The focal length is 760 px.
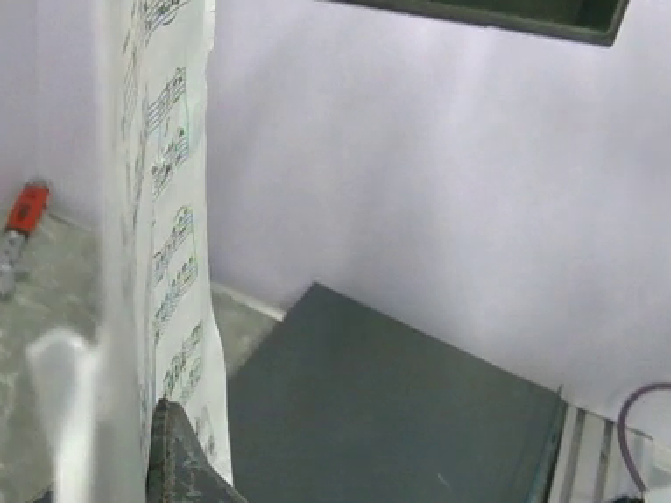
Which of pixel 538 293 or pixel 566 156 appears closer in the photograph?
pixel 566 156

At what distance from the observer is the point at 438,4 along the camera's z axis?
0.779 feet

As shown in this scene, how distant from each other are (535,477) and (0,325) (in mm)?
556

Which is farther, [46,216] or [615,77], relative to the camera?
[46,216]

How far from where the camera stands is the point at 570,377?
2.832 ft

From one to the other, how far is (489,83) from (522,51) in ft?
0.125

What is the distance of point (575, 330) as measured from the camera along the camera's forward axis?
0.834m

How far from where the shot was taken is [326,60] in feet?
2.569

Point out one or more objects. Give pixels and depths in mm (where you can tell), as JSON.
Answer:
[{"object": "page", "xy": [165, 232]}, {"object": "red-handled wrench", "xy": [11, 240], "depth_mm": 857}]

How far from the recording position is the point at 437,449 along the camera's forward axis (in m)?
0.725

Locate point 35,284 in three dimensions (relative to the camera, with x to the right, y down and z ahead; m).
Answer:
(-0.343, 0.037, 0.826)

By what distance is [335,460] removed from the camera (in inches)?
26.77

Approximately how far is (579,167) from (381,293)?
24.8 cm

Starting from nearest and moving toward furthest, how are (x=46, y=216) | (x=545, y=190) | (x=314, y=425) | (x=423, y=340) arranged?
(x=314, y=425), (x=545, y=190), (x=423, y=340), (x=46, y=216)

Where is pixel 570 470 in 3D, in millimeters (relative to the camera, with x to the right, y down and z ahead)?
(233, 224, 806)

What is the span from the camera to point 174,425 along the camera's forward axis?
119 millimetres

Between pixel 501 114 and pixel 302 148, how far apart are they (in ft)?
0.671

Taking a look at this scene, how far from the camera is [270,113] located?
0.828 metres
